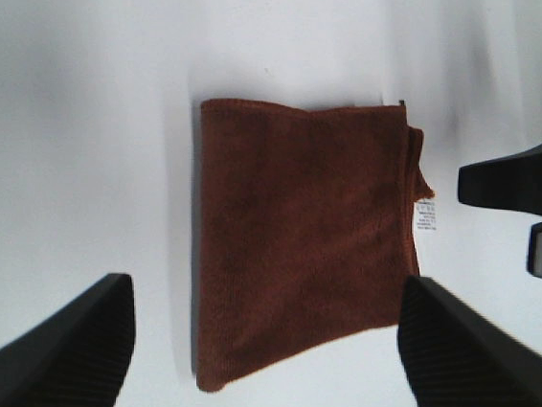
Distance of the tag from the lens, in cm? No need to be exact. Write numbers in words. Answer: Thirty-five centimetres
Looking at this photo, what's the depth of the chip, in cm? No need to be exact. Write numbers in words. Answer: Not in the image
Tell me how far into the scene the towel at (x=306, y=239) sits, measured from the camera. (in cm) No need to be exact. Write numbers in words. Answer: Twenty-eight centimetres
